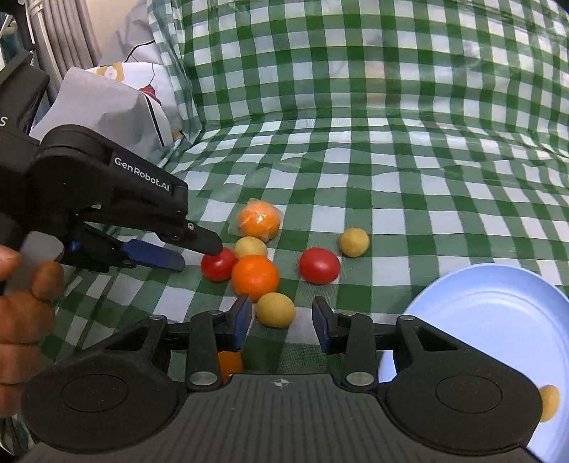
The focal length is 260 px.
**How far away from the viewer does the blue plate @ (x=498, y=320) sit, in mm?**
148 millimetres

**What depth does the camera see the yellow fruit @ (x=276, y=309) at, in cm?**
18.4 centimetres

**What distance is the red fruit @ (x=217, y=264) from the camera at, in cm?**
21.9 centimetres

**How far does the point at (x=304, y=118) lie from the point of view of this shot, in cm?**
43.8 centimetres

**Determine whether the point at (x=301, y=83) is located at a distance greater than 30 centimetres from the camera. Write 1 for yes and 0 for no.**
1

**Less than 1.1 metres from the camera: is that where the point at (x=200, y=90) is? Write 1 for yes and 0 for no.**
1

